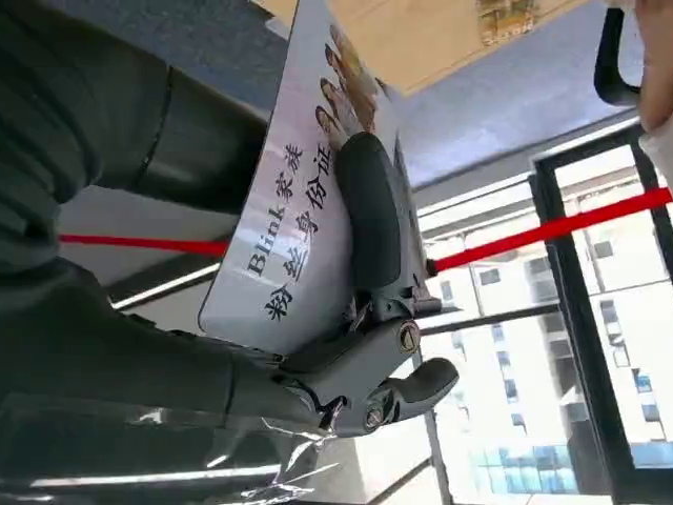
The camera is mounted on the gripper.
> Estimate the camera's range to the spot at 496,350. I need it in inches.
127.2 in.
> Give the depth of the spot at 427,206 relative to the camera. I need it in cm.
340.2 cm.
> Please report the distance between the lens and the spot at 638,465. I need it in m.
2.417 m.
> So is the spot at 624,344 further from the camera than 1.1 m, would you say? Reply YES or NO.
YES.
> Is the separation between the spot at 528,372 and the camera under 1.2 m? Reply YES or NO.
NO.
